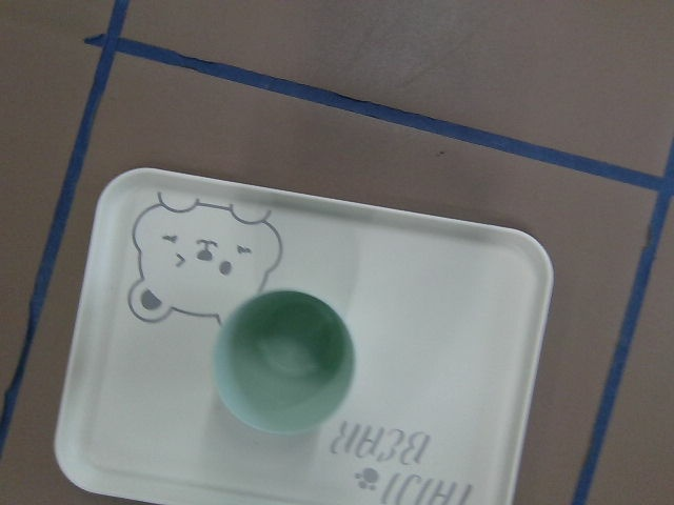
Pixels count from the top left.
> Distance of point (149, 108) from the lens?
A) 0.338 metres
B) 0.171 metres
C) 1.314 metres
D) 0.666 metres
A
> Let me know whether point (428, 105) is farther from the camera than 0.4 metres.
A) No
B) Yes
A
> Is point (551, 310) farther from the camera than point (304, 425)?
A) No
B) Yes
B
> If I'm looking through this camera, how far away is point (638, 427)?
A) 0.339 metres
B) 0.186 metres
A
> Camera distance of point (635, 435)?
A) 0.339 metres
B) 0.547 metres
A
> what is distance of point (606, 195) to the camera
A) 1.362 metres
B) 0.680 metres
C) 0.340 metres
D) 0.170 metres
C
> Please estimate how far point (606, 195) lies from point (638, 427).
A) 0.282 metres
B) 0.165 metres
B
